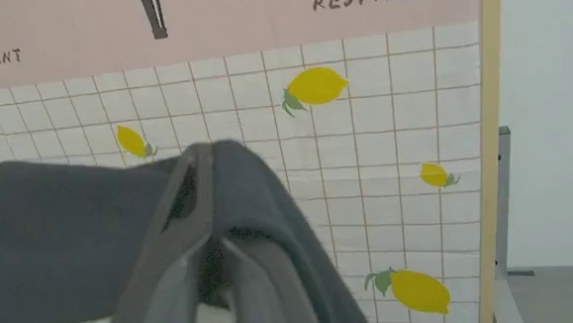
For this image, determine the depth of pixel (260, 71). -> 62.5cm
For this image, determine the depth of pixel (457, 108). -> 62.2cm
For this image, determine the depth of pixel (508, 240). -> 95.6cm
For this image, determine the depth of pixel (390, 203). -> 70.9cm
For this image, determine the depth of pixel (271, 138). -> 67.8cm
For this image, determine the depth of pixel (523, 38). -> 75.2cm
